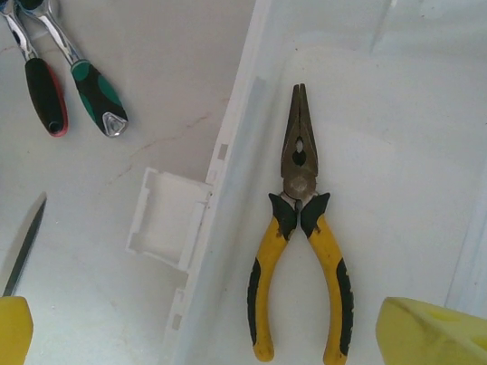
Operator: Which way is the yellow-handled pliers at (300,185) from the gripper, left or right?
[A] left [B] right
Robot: B
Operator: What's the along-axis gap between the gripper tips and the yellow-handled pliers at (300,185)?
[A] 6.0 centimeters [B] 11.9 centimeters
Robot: B
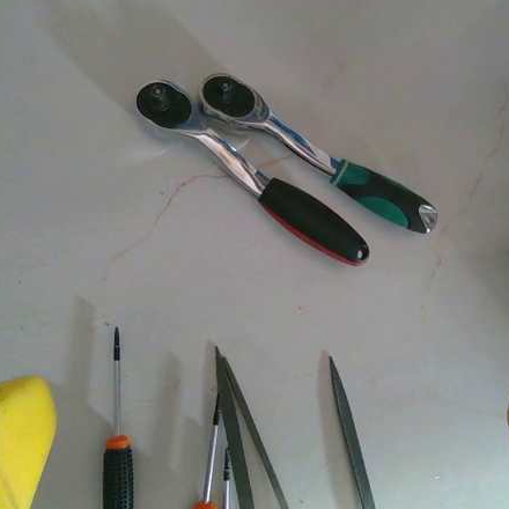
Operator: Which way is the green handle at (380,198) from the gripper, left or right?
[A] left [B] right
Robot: B
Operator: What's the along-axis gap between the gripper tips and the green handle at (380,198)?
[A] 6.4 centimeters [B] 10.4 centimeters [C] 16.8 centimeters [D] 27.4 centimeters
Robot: C
